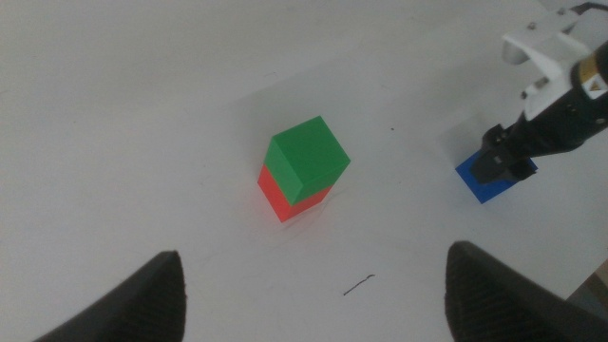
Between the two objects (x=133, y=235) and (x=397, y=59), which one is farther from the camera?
(x=397, y=59)

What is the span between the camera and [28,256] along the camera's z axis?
36.9 centimetres

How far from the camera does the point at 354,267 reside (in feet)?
1.379

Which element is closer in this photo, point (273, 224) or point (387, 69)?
point (273, 224)

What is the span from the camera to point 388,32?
0.595 metres

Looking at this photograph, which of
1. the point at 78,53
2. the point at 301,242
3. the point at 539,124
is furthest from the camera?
the point at 78,53

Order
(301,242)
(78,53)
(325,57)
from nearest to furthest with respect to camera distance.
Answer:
(301,242) → (78,53) → (325,57)

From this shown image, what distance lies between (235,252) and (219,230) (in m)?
0.026

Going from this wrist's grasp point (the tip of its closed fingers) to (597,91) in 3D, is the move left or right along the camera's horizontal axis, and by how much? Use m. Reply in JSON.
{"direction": "right", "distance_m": 0.210}

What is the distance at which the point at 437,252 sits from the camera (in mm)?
446

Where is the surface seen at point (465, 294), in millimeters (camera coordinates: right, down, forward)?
(40, 30, 106)

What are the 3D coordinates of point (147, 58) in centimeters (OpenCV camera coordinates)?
(-18.1, -13.1, 50.3)

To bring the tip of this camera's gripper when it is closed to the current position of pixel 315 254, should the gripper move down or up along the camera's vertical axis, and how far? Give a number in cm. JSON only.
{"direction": "down", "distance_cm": 5.0}

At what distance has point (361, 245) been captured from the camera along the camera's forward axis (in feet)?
1.420

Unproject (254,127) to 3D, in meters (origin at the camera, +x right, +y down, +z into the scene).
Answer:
(-0.056, -0.048, 0.482)

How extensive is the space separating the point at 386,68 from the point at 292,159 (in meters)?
0.272

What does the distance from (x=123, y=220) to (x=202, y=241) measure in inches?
2.95

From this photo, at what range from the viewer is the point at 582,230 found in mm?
493

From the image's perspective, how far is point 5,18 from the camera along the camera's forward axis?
476 millimetres

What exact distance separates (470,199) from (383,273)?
143mm

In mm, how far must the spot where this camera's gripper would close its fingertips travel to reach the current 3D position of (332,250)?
309

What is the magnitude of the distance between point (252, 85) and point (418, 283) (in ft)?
0.944

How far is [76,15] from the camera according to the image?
0.504 metres

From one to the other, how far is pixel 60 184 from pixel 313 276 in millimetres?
252

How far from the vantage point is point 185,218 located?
0.413 metres

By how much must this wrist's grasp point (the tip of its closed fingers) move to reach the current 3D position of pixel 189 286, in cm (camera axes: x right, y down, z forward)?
(-10.6, 7.2, 26.6)

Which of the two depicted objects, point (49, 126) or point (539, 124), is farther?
point (49, 126)
